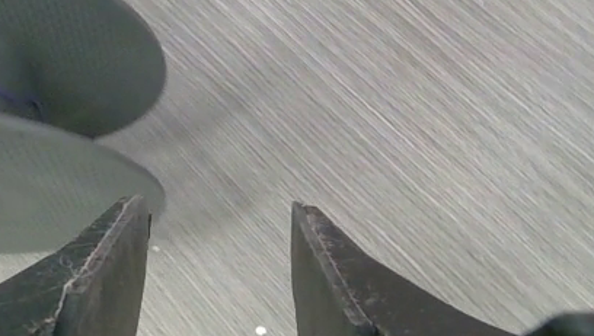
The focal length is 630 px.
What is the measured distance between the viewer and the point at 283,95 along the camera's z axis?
1.343ft

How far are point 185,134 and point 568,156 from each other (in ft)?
0.765

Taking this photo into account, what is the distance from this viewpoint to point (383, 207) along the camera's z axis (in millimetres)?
386

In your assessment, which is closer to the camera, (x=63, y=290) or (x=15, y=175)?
(x=63, y=290)

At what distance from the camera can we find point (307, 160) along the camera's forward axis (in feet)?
1.300

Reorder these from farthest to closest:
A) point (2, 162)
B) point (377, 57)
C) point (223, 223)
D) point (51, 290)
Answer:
1. point (377, 57)
2. point (223, 223)
3. point (2, 162)
4. point (51, 290)

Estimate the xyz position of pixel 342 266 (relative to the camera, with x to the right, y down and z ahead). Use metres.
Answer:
(0.007, 0.016, 0.103)

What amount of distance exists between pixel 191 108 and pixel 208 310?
130 mm

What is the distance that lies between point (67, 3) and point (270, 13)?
8.41 inches

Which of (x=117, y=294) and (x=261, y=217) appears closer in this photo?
(x=117, y=294)

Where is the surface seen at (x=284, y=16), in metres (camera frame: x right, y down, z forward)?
(-0.010, -0.103, 0.426)

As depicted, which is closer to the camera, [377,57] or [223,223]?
[223,223]

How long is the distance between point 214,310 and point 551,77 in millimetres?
251

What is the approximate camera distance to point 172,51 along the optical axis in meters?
0.423

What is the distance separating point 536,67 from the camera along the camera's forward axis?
40.8cm

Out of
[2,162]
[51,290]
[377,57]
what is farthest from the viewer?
[377,57]

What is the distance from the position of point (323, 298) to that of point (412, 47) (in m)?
0.340

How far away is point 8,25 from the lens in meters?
0.232

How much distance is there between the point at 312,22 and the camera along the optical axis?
1.390 ft

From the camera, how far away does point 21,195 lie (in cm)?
23.3

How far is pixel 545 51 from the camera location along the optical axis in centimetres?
41.0

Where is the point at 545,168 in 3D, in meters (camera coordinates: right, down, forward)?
(0.145, 0.000, 0.389)

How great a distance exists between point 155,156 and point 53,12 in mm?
177
